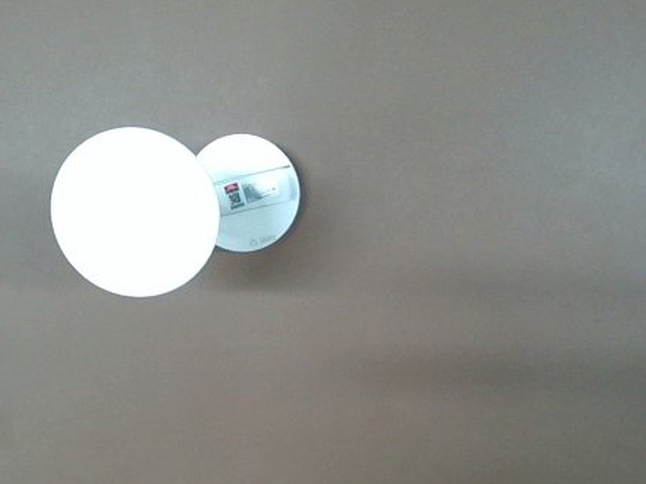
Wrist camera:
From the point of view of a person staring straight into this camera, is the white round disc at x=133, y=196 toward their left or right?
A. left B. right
B.
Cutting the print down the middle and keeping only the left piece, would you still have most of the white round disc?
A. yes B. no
A.
